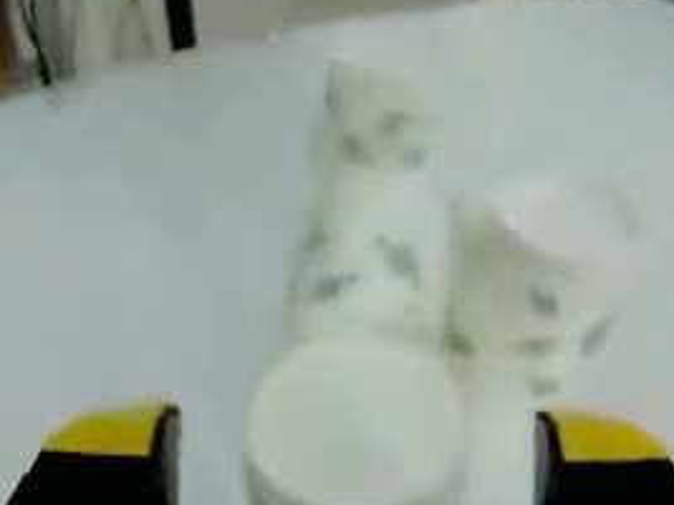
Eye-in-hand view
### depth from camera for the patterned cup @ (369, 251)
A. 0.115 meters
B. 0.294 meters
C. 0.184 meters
C

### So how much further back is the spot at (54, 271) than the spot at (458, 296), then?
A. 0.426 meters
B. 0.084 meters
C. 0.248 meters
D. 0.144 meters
B

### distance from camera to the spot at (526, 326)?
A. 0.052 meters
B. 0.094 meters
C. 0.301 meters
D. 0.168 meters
D

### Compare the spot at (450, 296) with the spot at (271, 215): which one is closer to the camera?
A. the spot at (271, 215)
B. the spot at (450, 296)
B

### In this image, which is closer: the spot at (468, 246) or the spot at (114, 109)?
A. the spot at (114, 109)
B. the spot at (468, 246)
B

